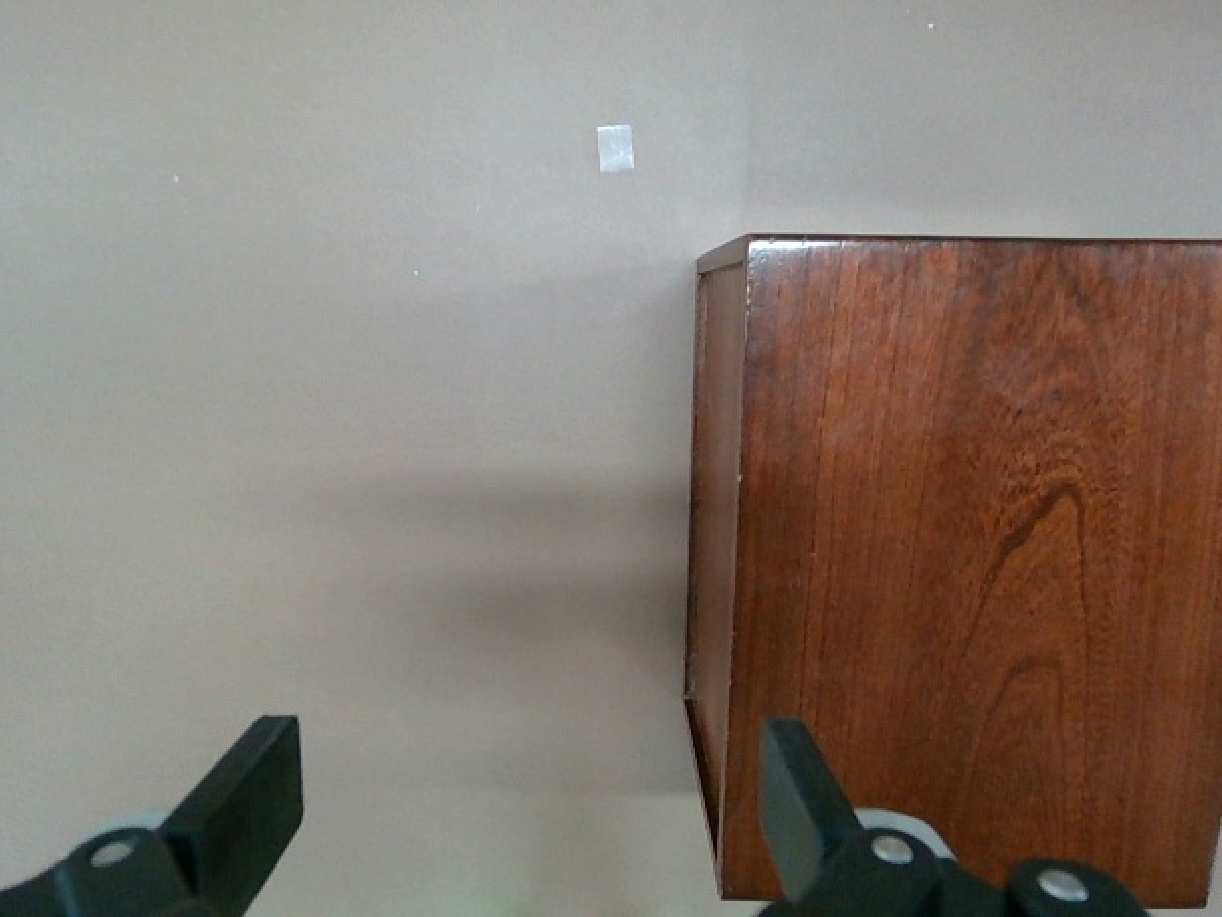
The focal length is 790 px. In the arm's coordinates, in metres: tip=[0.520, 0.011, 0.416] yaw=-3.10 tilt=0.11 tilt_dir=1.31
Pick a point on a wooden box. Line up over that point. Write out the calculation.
Wooden box: pixel (954, 542)
Spot straight below the gripper: (586, 413)
Gap right in the image ~ 0.183 m
Gap up in the image ~ -0.034 m
Image right, in the arm's axes = (cos(yaw), sin(yaw)) = (cos(-3.10), sin(-3.10)) = (-0.999, -0.042)
Image up, in the arm's axes = (-sin(yaw), cos(yaw)) = (0.042, -0.999)
Move = gap right * image right + gap up * image up = 0.183 * (-0.999, -0.042) + (-0.034) * (0.042, -0.999) = (-0.184, 0.026) m
New position = tip + move = (0.520, 0.011) + (-0.184, 0.026) = (0.336, 0.037) m
Distance to move = sqrt((-0.184)**2 + 0.026**2) = 0.186 m
Lined up to begin with (within 0.02 m)? 0.186 >= 0.02, so no
